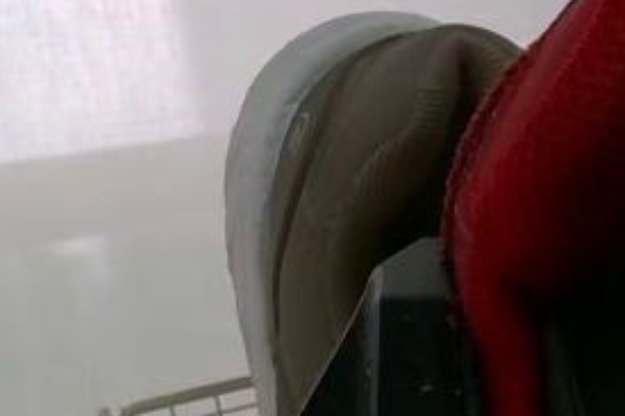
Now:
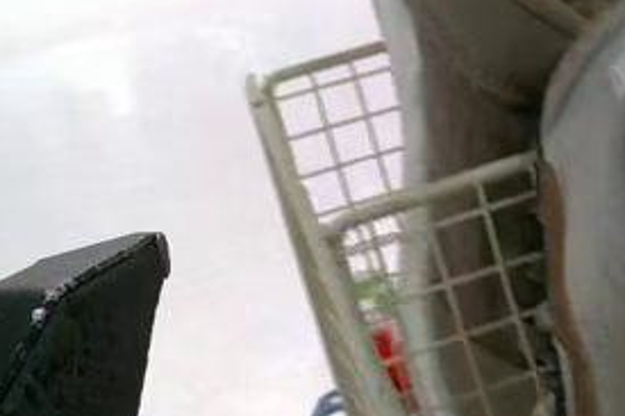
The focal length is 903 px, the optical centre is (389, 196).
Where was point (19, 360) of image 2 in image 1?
on the gripper
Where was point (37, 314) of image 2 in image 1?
on the gripper
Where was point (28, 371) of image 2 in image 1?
on the gripper
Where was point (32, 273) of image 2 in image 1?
on the gripper
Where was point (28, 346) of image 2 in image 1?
on the gripper
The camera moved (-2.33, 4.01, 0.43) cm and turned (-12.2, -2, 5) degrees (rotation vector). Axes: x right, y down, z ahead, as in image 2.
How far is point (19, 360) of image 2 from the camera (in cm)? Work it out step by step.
In image 1: it moves with the camera, so can't triangulate
Estimated depth ≈ 6.8 cm
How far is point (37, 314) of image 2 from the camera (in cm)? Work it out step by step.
In image 1: it moves with the camera, so can't triangulate
Estimated depth ≈ 7.2 cm
